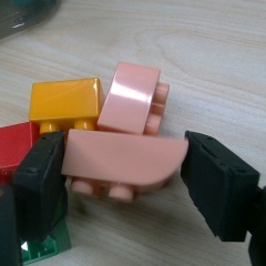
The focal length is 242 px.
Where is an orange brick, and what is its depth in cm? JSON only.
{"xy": [66, 100], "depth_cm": 10.6}
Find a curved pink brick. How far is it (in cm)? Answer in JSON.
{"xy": [121, 158], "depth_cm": 8.0}
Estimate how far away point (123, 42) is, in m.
0.15
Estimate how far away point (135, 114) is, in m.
0.10
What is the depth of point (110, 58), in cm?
14.9
